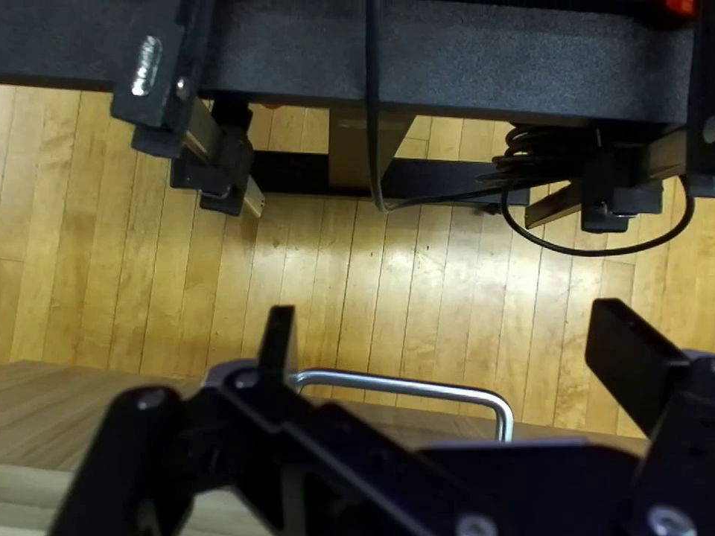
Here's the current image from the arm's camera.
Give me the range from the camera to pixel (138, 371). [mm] Approximately 963 millimeters.
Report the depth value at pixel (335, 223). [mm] Approximately 990 millimeters.
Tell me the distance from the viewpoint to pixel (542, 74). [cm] Approximately 22.2 centimeters.
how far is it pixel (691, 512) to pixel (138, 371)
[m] Approximately 1.004 meters.
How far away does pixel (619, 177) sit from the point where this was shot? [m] Approximately 0.258 meters.
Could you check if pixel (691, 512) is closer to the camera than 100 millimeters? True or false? True.
